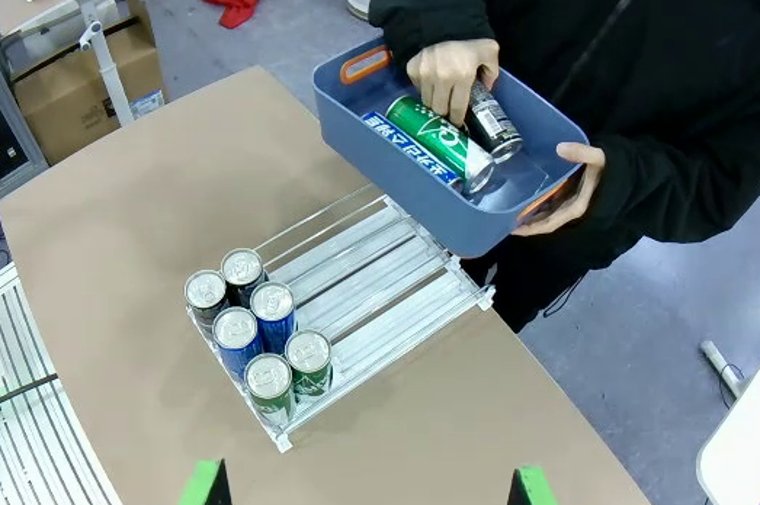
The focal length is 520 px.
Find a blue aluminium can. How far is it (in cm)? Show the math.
Location: (271, 299)
Endpoints: (257, 323), (293, 311)
Size in the image = sqrt((293 - 257)^2 + (323 - 311)^2) = 38 px
Actual size: about 4.3 cm
Distance from the camera = focal length * actual size / size in the image = 520 * 4.3 / 38 = 58.8 cm
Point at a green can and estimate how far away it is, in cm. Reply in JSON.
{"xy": [449, 144], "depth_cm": 53.5}
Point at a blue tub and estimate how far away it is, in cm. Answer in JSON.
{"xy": [355, 84], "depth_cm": 58.6}
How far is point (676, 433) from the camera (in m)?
1.671
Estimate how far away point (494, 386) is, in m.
0.720
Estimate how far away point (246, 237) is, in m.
0.794
